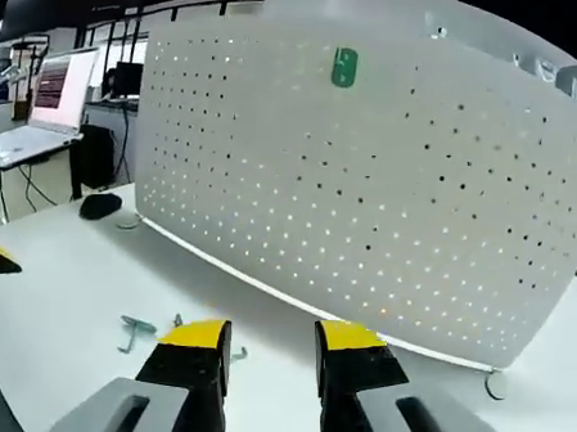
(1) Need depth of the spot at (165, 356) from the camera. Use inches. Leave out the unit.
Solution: 2.7
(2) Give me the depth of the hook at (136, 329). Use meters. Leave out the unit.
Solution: 0.264
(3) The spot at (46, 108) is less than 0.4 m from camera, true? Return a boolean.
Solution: False
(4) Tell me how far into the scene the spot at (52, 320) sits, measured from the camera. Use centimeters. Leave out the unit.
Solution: 21.8
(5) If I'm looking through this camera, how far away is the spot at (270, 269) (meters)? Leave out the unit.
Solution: 0.376
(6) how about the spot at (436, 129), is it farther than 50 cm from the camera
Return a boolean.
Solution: False
